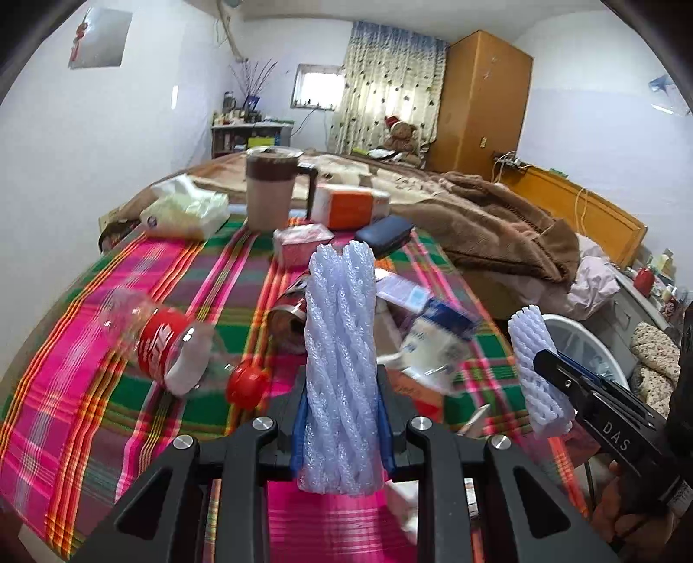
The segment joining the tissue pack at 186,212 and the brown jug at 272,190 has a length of 13.7 cm.
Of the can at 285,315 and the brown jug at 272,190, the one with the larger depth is the brown jug.
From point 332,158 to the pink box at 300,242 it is 154.4 cm.
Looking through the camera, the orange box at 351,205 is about 42.9 cm away.
